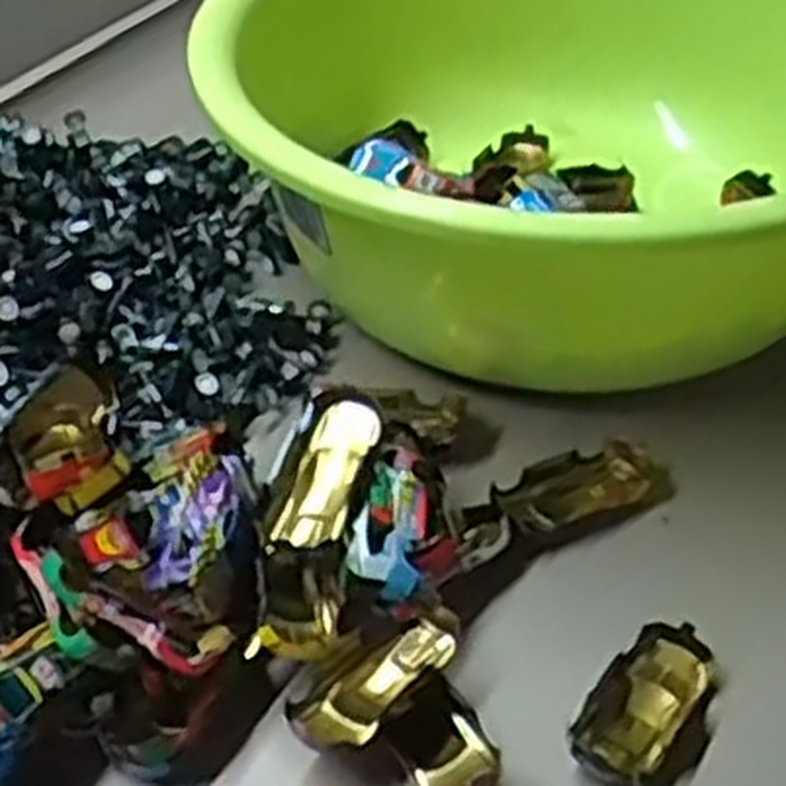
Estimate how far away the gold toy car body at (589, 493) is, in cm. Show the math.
Edge pixels: (503, 513), (658, 464)
True size ≈ 6.4 cm
Size in the image = sqrt((658 - 503)^2 + (513 - 464)^2) = 163 px
Focal length ≈ 1270 px
Depth = focal length * true size / size in the image = 1270 * 6.4 / 163 = 49.9 cm
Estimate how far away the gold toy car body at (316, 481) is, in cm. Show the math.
Edge pixels: (356, 394), (295, 548)
True size ≈ 5.9 cm
Size in the image = sqrt((356 - 295)^2 + (548 - 394)^2) = 166 px
Depth = focal length * true size / size in the image = 1270 * 5.9 / 166 = 45.1 cm
